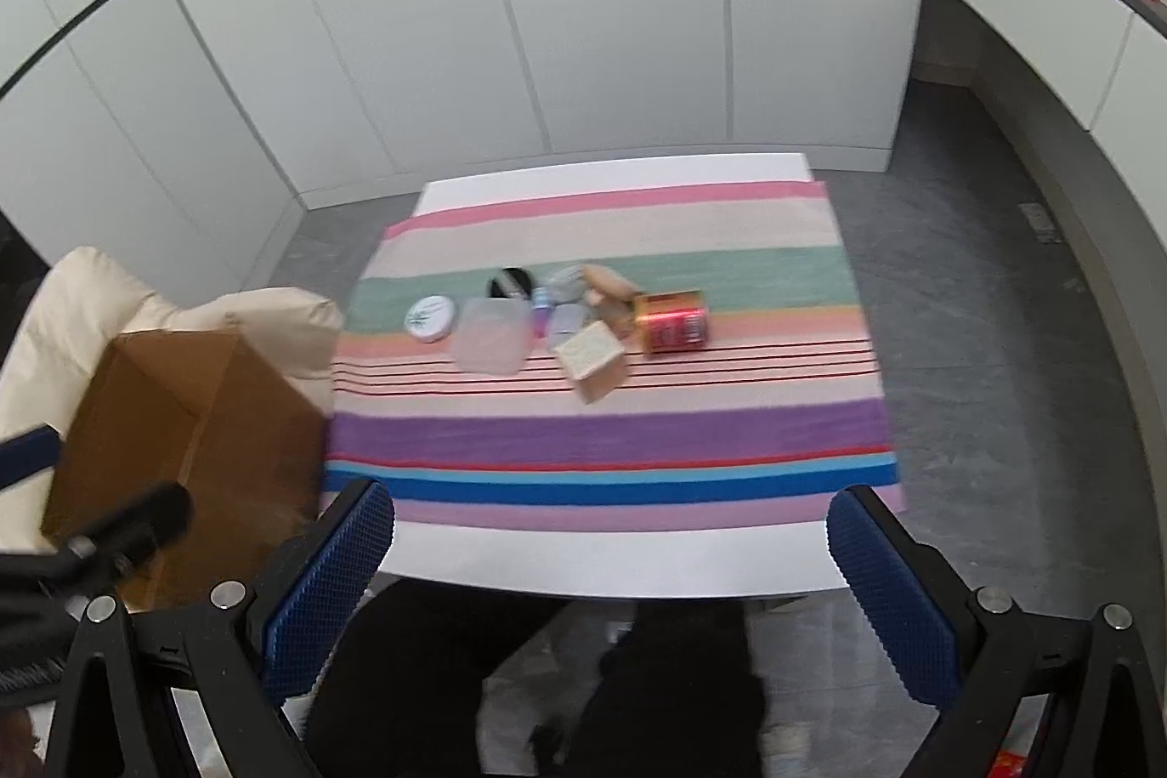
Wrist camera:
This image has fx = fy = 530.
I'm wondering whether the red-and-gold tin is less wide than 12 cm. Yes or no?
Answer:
yes
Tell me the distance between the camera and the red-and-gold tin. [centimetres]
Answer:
48.3 cm
